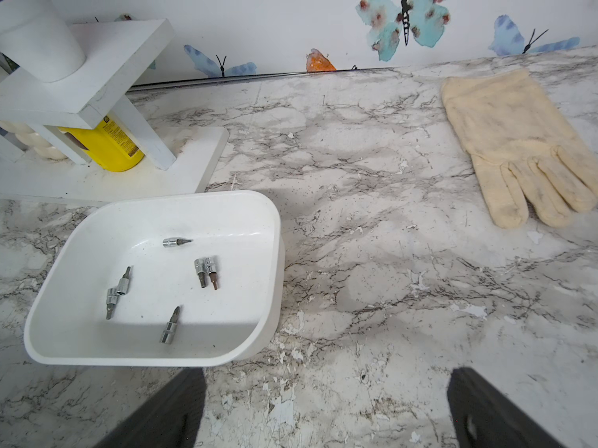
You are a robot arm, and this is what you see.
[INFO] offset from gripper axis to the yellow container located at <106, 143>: Left 11.4 inches / up 1.2 inches.
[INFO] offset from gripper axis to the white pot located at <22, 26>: Left 9.9 inches / up 5.3 inches.
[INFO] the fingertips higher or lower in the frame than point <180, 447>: Higher.
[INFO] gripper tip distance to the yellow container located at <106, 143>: 16.6 inches.
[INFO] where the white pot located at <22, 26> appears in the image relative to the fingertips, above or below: Above.
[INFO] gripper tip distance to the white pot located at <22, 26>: 13.8 inches.
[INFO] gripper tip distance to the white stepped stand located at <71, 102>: 12.2 inches.
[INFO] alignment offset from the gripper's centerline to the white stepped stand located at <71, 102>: Left 8.8 inches / up 3.2 inches.
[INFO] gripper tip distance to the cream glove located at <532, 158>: 14.3 inches.
